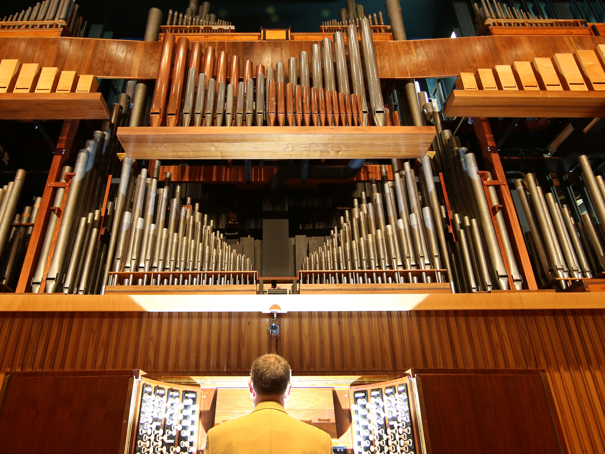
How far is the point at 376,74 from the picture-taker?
4557mm

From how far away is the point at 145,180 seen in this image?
4152 millimetres

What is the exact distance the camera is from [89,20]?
6.90 meters

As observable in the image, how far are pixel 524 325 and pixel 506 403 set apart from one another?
1.51 m

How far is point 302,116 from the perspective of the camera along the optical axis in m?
4.14

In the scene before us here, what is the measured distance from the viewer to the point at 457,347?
351 cm

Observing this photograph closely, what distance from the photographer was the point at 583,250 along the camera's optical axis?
13.9ft

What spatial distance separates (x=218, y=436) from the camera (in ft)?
5.13

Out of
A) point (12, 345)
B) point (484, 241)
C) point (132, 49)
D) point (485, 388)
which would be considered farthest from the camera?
point (132, 49)

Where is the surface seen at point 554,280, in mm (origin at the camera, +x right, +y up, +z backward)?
(2133, -459, -3882)

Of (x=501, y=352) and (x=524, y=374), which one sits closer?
(x=524, y=374)

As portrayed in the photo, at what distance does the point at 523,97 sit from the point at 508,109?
0.16 metres

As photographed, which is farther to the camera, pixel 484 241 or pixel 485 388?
pixel 484 241

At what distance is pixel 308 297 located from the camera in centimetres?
335

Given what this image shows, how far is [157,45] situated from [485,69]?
377cm

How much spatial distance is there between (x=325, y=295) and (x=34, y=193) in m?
4.09

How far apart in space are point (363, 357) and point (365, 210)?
4.70 ft

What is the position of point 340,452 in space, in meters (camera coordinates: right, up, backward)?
(0.23, -1.42, -2.73)

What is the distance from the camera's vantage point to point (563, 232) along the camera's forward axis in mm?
4079

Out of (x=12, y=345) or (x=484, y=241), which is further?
(x=484, y=241)

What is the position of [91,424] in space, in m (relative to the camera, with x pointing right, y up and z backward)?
(-1.06, -1.00, -2.09)

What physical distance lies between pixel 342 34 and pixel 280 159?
1708 mm

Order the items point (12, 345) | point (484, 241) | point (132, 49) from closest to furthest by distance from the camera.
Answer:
point (12, 345) → point (484, 241) → point (132, 49)
